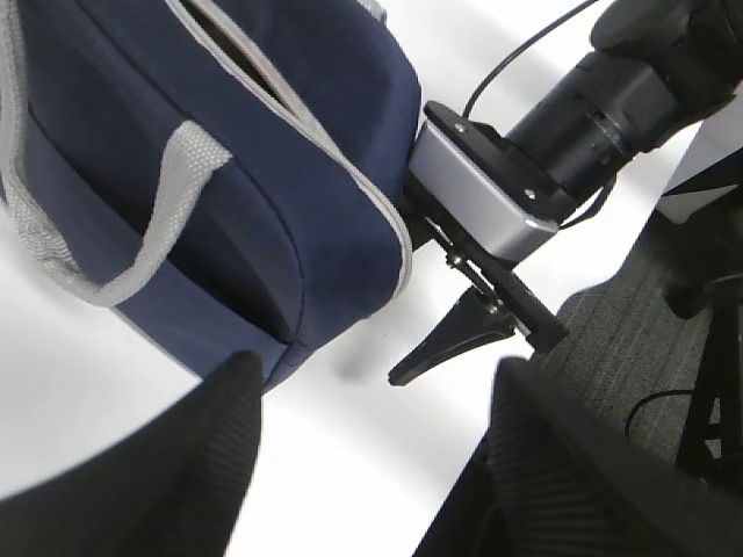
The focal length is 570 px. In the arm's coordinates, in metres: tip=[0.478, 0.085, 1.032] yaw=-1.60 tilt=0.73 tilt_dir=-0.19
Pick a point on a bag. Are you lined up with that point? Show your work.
Bag: pixel (217, 144)
Where the gripper would land if lowered straight down: (314, 456)
Error right in the picture ≈ -0.049 m
Error up in the picture ≈ 0.095 m
Picture right, in the arm's axes = (cos(yaw), sin(yaw)) = (cos(-1.60), sin(-1.60)) = (-0.029, -1.000)
Picture up, in the arm's axes = (-sin(yaw), cos(yaw)) = (1.000, -0.029)
Move = error right × picture right + error up × picture up = -0.049 × (-0.029, -1.000) + 0.095 × (1.000, -0.029) = (0.096, 0.046) m
Goal = tip + move = (0.478, 0.085) + (0.096, 0.046) = (0.574, 0.131) m
Distance to move = √(0.096² + 0.046²) = 0.106 m
Lined up (within 0.02 m)? 0.106 ≥ 0.02, so no
